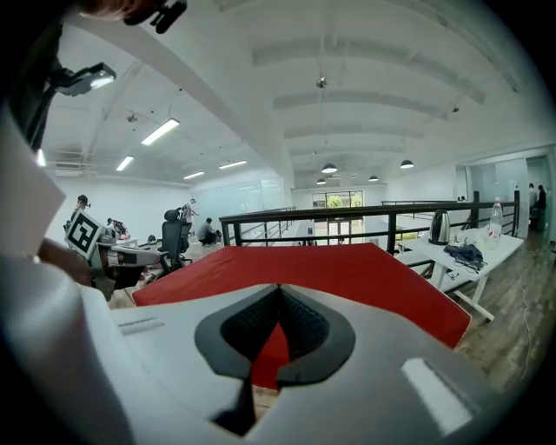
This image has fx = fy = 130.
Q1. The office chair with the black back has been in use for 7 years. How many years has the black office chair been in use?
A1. The black office chair has been in use for 7 years.

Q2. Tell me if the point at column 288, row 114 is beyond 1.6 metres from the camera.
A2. yes

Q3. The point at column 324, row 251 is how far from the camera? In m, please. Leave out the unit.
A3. 0.849

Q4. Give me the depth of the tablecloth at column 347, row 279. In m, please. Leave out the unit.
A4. 0.492

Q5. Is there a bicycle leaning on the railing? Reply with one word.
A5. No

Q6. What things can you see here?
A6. I can see a gripper, a red surface, a black railing, an office chair, a white table with a bottle and a kettle, ceiling lights and some people.

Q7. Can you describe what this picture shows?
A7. A wide-angle view from a gripper shows a red-topped surface in a bright white office with a black railing, desks, chairs and people in the background.

